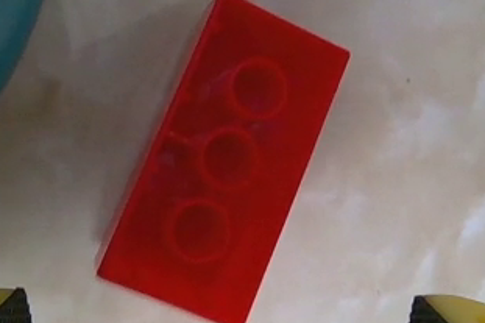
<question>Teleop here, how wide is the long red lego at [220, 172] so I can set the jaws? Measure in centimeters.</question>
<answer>~3.2 centimeters.</answer>
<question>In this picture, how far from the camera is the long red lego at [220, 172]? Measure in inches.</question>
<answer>~5.0 inches.</answer>
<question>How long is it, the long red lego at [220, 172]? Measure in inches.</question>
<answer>~2.5 inches.</answer>
